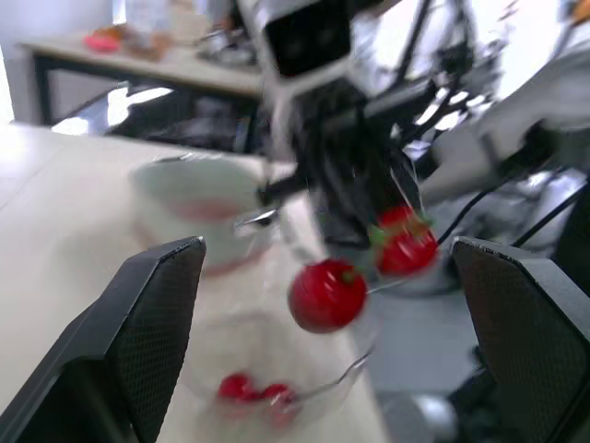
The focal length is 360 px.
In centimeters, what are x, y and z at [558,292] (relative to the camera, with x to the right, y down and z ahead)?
(4.8, 1.3, 6.6)

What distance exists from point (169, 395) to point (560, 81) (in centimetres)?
33.4

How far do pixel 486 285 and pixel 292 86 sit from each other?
0.147 m

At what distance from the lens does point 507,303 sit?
7.7cm

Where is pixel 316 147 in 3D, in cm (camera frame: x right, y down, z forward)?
(0.9, -3.7, 17.7)

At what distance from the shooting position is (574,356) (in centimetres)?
6.0

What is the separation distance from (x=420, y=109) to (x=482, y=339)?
13.7cm

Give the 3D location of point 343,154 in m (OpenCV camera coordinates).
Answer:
(0.022, -0.032, 0.171)

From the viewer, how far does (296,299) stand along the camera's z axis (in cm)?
14.3

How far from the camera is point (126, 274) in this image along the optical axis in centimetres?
7.1

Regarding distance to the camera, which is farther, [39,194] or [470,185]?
[39,194]

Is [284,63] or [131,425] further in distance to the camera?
[284,63]

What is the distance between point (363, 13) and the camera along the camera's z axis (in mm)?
185

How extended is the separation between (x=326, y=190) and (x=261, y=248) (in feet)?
0.972

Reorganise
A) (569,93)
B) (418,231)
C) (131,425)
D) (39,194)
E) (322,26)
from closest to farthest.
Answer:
(131,425)
(418,231)
(322,26)
(569,93)
(39,194)

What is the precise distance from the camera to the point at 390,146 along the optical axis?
0.546 feet

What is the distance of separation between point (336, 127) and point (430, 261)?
8.2 centimetres

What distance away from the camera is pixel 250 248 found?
16.66 inches

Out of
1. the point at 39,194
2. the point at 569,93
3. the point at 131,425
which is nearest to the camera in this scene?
the point at 131,425

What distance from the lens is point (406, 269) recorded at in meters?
0.132

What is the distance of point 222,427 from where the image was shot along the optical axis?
256 mm

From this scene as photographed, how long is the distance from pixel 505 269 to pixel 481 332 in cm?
1.9

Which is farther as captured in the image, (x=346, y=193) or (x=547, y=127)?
(x=547, y=127)
